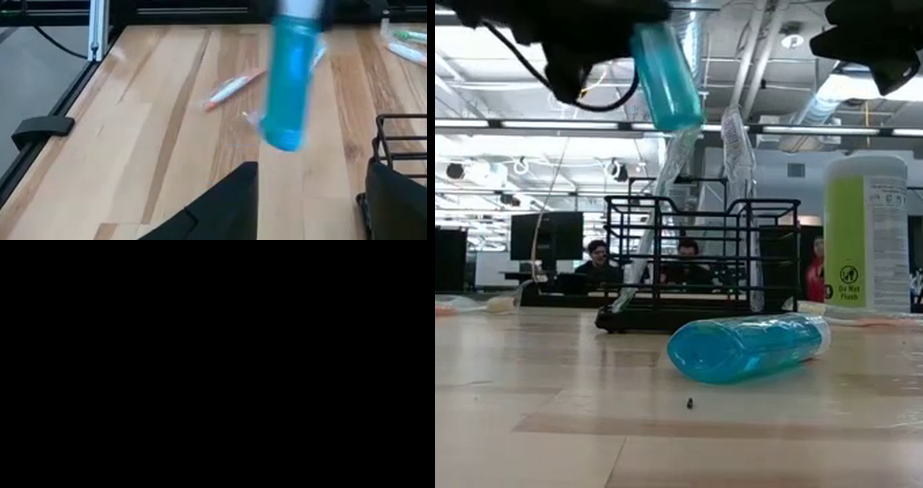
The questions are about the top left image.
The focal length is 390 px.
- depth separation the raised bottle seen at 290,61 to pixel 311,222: 13.3 cm
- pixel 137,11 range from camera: 64.8 cm
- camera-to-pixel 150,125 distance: 45.0 cm
